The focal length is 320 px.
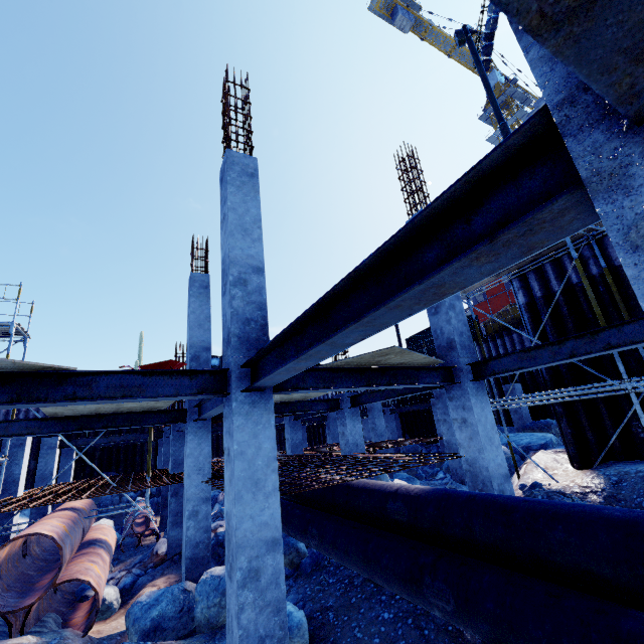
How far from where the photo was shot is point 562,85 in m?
1.03

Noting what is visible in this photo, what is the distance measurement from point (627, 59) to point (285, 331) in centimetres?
293

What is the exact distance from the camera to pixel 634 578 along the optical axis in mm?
2533

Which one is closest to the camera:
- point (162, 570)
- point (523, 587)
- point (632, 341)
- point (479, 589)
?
point (523, 587)

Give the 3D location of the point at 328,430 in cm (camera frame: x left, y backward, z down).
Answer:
(-44, -2164, 727)

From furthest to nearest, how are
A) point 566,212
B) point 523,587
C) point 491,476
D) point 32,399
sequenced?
point 491,476 > point 32,399 > point 523,587 > point 566,212

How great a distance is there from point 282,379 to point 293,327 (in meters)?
1.04

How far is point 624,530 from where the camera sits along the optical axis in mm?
2670

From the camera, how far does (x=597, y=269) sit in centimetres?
869

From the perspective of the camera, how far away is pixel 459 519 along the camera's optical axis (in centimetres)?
394

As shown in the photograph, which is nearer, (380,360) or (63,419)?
(380,360)

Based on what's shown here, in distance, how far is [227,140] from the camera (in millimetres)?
6219

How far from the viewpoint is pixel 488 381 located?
19766mm

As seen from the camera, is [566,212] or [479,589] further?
[479,589]

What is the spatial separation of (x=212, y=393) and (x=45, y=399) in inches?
74.2

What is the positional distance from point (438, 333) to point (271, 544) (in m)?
5.58

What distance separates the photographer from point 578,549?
2863mm

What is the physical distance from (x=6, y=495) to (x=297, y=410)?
31.0 ft

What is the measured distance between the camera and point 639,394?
7906 millimetres

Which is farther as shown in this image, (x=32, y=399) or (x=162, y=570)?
(x=162, y=570)

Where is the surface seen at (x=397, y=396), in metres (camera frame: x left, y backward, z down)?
(-2.11, -8.96, 2.09)

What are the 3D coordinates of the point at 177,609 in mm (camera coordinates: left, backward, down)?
(3129, -6977, 6224)

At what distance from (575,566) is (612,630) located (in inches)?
17.8
